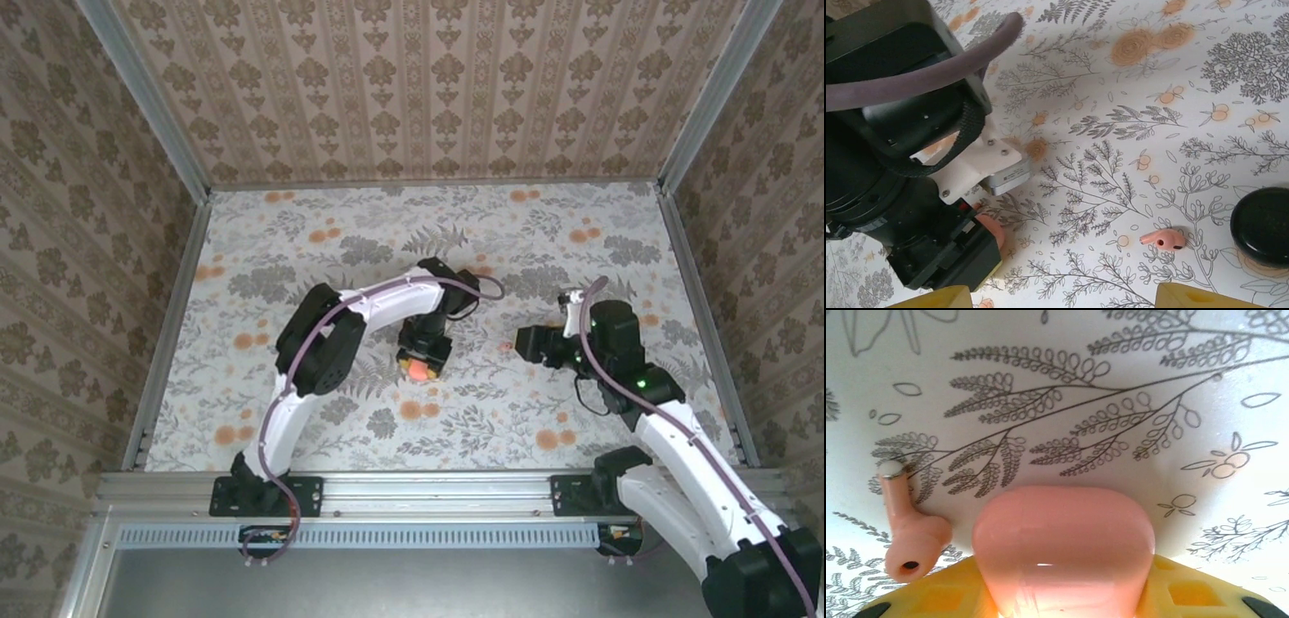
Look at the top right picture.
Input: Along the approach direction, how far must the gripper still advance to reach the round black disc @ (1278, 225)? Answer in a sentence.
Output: In the pointing direction, the distance still to close between the jaws and the round black disc @ (1278, 225) is 0.086 meters.
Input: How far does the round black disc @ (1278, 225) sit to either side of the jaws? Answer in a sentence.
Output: For the fingers to line up with the round black disc @ (1278, 225), the hand should shift 0.128 meters right.
